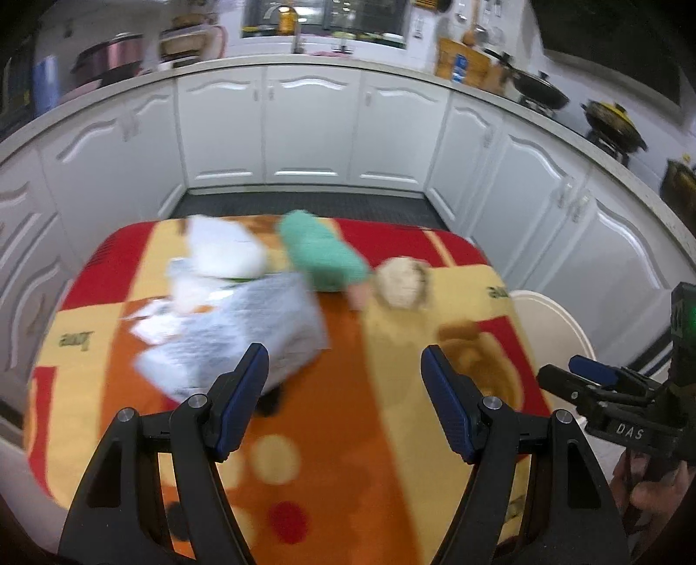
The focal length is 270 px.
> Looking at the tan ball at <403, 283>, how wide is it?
Probably around 5.4 cm.
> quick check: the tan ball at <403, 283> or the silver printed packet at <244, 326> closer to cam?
I'd say the silver printed packet.
